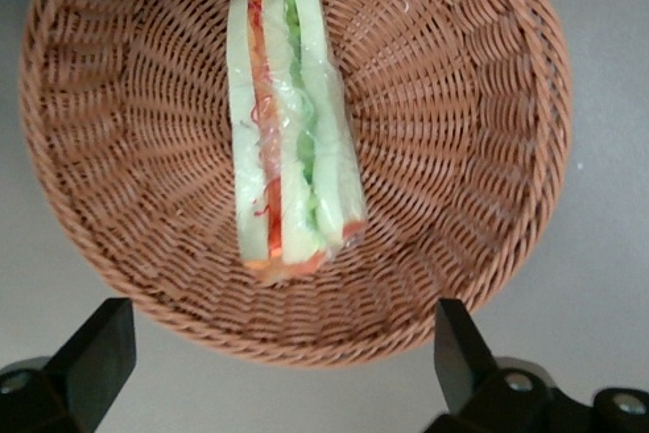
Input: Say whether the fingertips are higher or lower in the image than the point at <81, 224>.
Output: lower
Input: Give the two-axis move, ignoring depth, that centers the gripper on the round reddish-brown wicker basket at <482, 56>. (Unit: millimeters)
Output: right 97 and up 79
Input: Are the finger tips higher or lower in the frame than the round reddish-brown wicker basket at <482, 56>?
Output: lower
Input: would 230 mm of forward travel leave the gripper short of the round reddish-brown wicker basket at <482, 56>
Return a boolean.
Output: false
